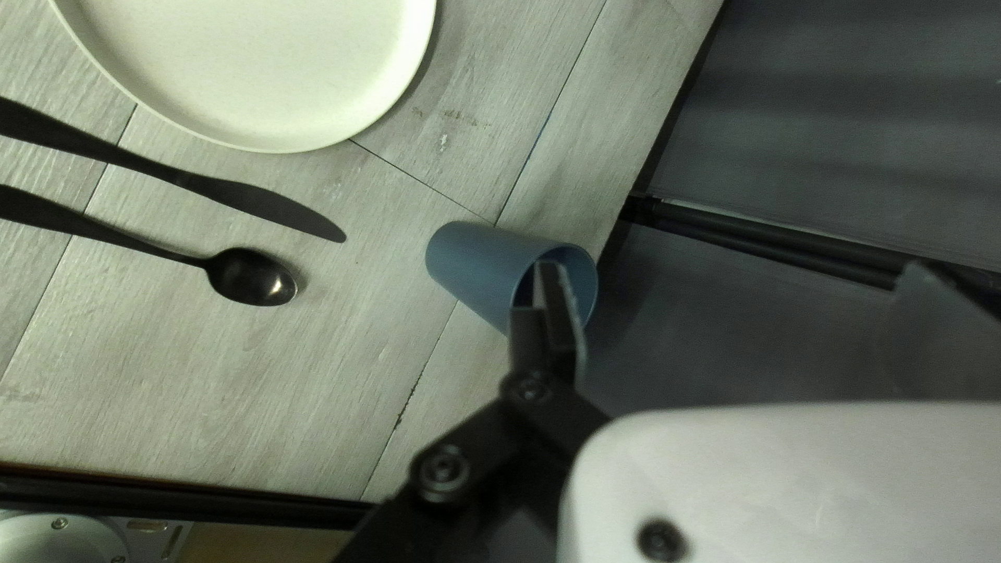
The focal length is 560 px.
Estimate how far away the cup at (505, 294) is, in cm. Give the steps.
Actual size ≈ 7.8 cm
Edges: (498, 329), (520, 234)
Size in pixels = √((520 - 498)² + (329 - 234)²) = 98 px
Distance from the camera = focal length · actual size / size in pixels = 560 · 7.8 / 98 = 44.6 cm
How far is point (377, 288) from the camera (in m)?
0.509
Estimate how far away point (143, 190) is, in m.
0.384
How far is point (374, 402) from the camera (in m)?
0.542
